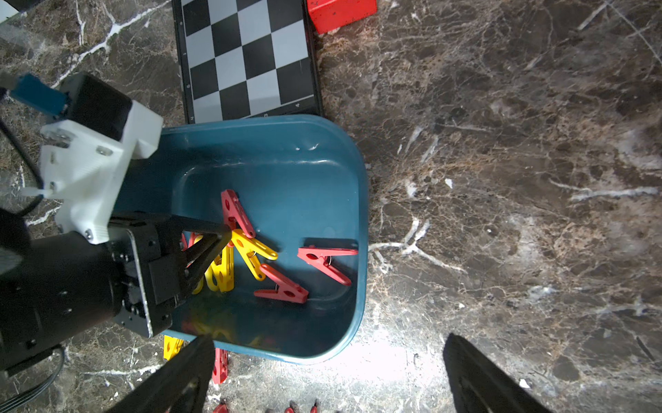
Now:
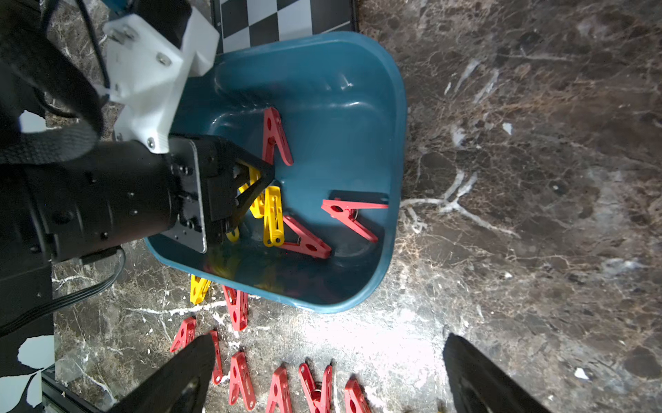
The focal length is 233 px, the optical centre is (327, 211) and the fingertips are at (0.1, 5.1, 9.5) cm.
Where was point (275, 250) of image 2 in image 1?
[254, 299]
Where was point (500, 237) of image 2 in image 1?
[452, 273]
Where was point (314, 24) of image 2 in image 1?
[281, 93]
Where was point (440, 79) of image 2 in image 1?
[392, 141]
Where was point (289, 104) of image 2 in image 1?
[262, 159]
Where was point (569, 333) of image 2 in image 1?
[512, 350]
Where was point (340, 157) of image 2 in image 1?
[311, 207]
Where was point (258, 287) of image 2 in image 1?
[237, 344]
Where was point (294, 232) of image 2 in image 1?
[271, 280]
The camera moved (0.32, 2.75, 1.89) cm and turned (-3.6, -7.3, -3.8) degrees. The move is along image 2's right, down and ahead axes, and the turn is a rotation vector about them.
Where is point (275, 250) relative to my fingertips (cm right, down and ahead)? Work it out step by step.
In image 1: (254, 299)
Lens distortion: small, but non-square pixels can throw off triangulation
Depth by eye ≈ 23.2 cm
Right of the camera ≈ -5.2 cm
Down from the camera ≈ 3.6 cm
From the fingertips = (right, down, depth) - fingertips = (-5.2, 3.6, 23.2) - (0.1, 5.1, 9.5) = (-5.3, -1.5, 13.7) cm
Between the fingers? no
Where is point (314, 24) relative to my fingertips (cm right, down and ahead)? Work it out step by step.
In image 1: (281, 93)
Lens distortion: small
Without the rotation = (281, 93) rotated by (3.6, 7.3, 3.8) degrees = (319, 74)
Parallax in y = 74 - 24 = 50 px
Pixels from centre = 74 - 211 = -137 px
Depth = (focal length × move down - pixels from centre × move ahead) / parallax = (233 × 2.75 - (-137) × 1.89) / 50 = (640.75 - (-258.93)) / 50 = 899.68 / 50 = 18.0 cm
Right of the camera ≈ -0.9 cm
Down from the camera ≈ -13.6 cm
From the fingertips = (right, down, depth) - fingertips = (-0.9, -13.6, 18.0) - (0.1, 5.1, 9.5) = (-1.0, -18.7, 8.5) cm
Between the fingers? no
